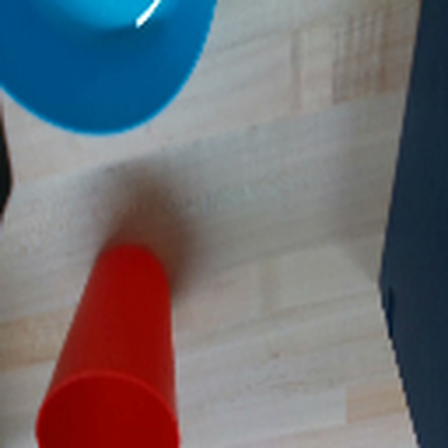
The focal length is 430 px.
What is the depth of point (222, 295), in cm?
27.6
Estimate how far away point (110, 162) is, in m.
0.234
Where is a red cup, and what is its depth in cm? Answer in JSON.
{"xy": [113, 386], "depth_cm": 25.2}
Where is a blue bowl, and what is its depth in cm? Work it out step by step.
Pixel: (89, 78)
Edges: (108, 29), (108, 131)
Span in pixels = 131 - 29 = 102 px
True span: about 4.4 cm
Depth = focal length * true span / span in pixels = 430 * 4.4 / 102 = 18.5 cm
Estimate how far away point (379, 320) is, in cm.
29.1
